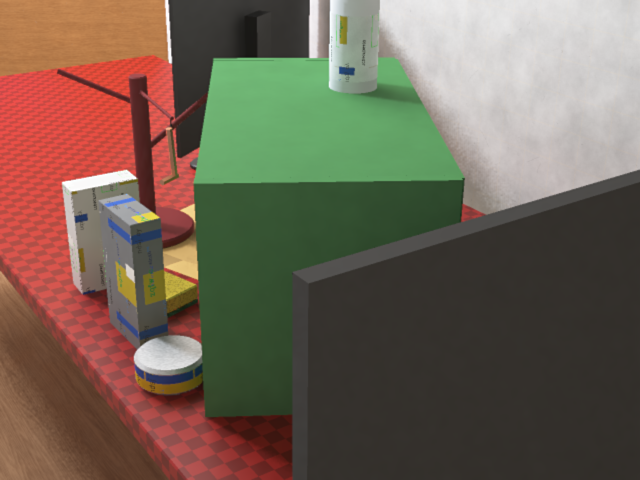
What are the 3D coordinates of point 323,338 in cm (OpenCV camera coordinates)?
(0.2, 6.9, 65.0)

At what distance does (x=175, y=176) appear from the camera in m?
1.283

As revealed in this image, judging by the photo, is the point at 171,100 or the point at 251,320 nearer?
the point at 251,320

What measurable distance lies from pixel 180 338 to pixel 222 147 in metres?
0.253

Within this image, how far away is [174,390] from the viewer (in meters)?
1.074

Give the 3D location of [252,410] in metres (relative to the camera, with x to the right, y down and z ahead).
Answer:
(-0.076, 0.191, 1.043)

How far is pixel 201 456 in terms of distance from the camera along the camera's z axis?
0.980 m

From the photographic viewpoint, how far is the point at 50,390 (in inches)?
85.17

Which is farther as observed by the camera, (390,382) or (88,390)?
(88,390)

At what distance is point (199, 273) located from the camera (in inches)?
38.03

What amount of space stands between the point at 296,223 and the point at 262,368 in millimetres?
178

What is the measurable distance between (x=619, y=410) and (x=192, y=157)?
109.4cm

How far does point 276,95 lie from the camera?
120.9 centimetres

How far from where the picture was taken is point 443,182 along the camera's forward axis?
94.0cm

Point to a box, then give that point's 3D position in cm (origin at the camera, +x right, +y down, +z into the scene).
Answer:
[134, 269], at (-22.2, 3.5, 111.3)

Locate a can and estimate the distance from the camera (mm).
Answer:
[169,365], 1074 mm

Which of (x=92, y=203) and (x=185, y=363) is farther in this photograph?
(x=92, y=203)

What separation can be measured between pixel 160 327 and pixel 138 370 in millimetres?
96

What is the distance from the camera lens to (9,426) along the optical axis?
2.037 meters
